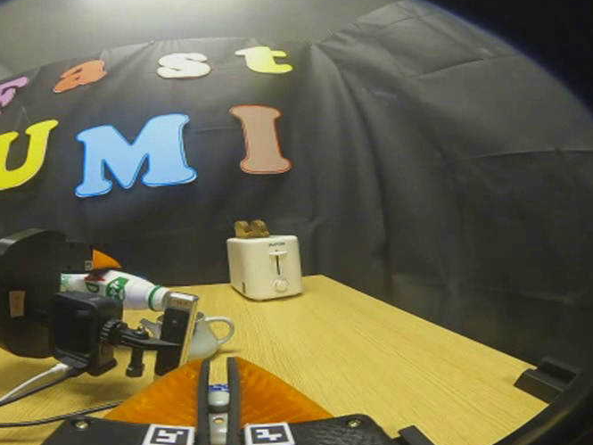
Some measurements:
Q1. Does the spot at <250, 243> lie beyond 1200 mm of the camera? True or false?
A1. false

Q2. Not the pixel distance, the real one: how far is the spot at <307, 444> from the spot at <350, 150>? Use a full sentence.
A2. The distance separating the spot at <307, 444> and the spot at <350, 150> is roughly 833 mm.

Q3. Find the real distance, not the image one, between the spot at <178, 399> and the spot at <123, 173>. Use a full sentence.
A3. From the spot at <178, 399> to the spot at <123, 173> it is 732 mm.

Q4. Estimate how far the spot at <58, 165> lies from the spot at <202, 300> in the physical scene. Use a full sentence.
A4. The 3D distance between the spot at <202, 300> and the spot at <58, 165> comes to 637 mm.

